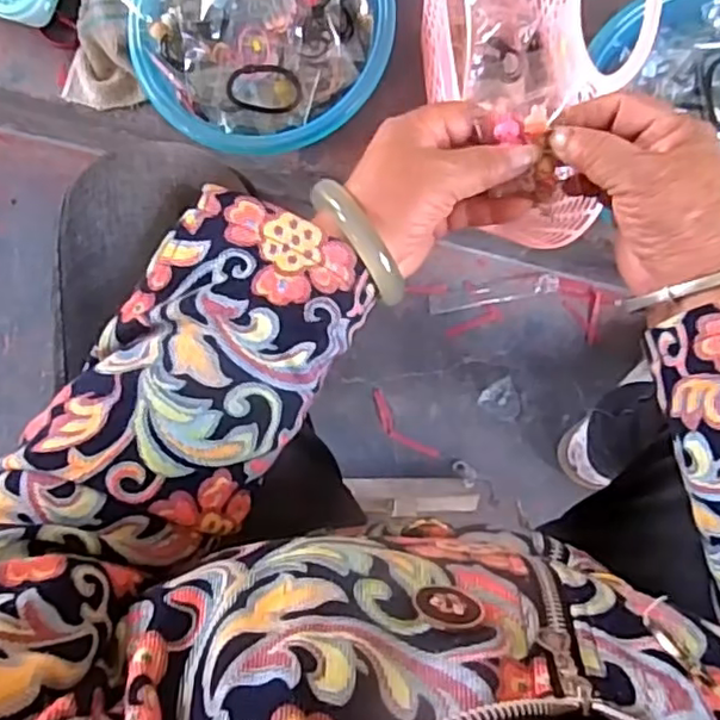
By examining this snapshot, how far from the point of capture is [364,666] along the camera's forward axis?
228 millimetres

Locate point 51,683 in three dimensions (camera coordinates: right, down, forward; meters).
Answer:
(-0.097, 0.101, 0.218)

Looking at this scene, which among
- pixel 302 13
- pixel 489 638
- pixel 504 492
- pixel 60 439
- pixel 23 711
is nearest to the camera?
pixel 23 711

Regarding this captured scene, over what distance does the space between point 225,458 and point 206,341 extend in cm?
5.5

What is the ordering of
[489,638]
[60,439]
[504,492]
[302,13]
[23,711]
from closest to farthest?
1. [23,711]
2. [489,638]
3. [60,439]
4. [302,13]
5. [504,492]

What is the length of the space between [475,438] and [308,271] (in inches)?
21.41

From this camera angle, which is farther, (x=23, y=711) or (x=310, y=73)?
(x=310, y=73)

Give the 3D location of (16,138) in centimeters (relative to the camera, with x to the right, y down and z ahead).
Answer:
(-42.9, -27.5, 84.0)

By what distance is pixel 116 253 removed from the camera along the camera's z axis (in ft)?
1.184

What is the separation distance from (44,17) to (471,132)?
48.2cm

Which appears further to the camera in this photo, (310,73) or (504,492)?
(504,492)

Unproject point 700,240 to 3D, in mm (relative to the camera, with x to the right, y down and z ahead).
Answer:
(156, -56, 343)

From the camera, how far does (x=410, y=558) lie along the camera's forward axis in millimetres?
279

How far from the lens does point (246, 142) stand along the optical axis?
1.946 feet

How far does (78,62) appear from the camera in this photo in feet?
2.149

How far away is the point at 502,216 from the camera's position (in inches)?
15.46

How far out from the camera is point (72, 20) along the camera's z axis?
0.646 m

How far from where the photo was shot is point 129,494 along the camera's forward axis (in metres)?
0.303

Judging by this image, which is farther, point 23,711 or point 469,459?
point 469,459

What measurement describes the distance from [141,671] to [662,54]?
24.44 inches

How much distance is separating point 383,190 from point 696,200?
0.479ft

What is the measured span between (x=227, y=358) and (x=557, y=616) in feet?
0.565

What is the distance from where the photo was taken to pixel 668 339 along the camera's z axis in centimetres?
36.4
